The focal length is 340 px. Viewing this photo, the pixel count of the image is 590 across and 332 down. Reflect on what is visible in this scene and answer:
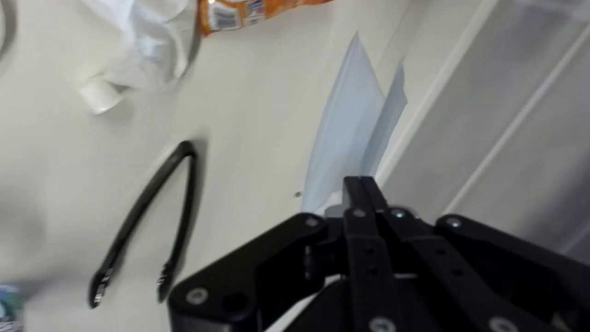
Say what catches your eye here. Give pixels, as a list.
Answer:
- orange bag [272,7]
- tissue paper [348,115]

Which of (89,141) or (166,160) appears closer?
(89,141)

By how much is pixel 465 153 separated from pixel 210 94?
1.450 feet

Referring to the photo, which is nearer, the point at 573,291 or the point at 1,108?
the point at 573,291

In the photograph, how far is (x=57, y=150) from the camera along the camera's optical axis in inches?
14.65

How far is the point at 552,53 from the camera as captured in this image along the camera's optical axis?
537 millimetres

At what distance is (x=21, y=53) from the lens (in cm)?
30.5

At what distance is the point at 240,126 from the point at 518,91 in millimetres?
465

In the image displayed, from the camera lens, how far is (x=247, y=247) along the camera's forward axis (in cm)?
10.5

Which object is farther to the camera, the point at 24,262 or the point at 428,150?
the point at 428,150

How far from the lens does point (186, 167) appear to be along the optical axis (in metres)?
0.45

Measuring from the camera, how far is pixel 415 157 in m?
0.61

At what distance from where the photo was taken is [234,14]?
0.34m

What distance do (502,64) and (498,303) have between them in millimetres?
563

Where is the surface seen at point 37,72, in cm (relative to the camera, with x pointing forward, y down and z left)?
(31.9, -8.9, 24.5)

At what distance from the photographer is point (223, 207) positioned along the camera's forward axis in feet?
1.73

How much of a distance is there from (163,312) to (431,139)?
58.0 centimetres

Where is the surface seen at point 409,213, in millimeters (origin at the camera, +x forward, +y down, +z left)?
(128, 18, -42)
